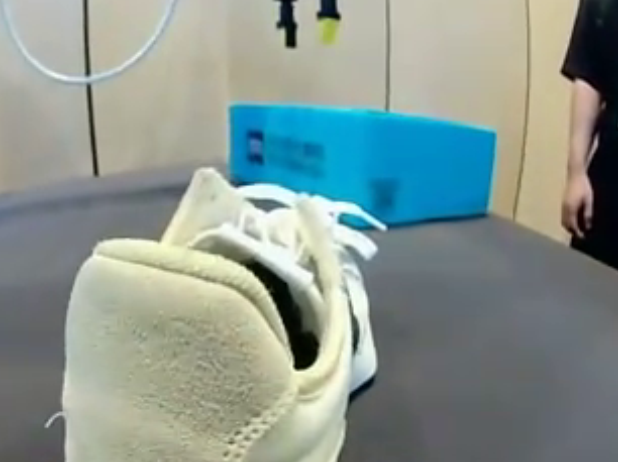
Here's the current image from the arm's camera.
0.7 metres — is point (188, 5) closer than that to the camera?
No.
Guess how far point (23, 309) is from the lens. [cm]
Approximately 27.9 centimetres.
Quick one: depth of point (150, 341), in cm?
I'd estimate 6.6 centimetres.
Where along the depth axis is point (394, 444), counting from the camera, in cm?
Looks like 18.6 centimetres.
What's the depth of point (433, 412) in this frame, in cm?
21.2 centimetres or so.
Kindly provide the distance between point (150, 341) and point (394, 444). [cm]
Somewhere around 16.3 centimetres.
